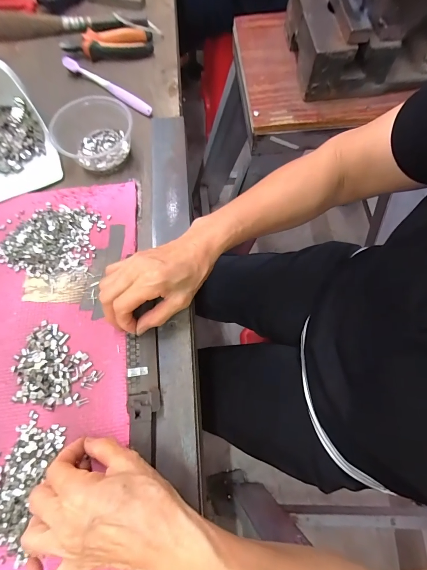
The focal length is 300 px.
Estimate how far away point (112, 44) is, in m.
0.499
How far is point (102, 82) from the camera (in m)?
0.468
